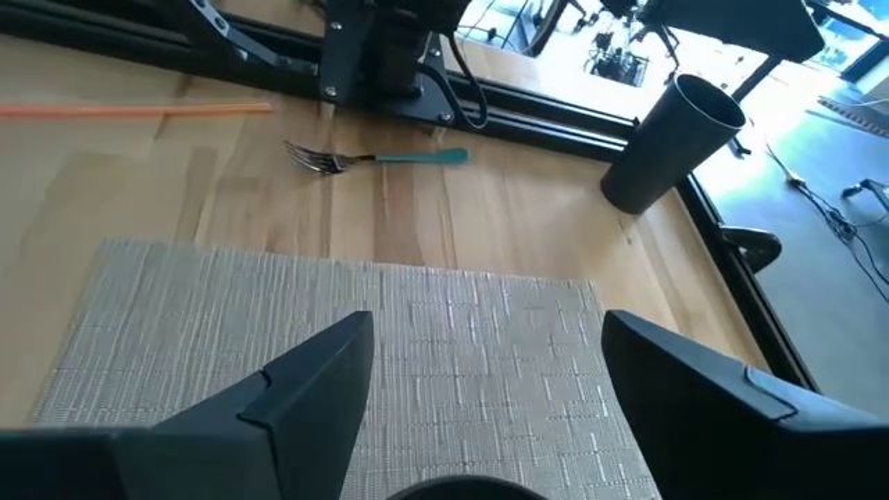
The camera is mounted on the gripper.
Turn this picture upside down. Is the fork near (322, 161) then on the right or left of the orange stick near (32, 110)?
Left
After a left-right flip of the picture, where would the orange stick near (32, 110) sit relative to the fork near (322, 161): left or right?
Right
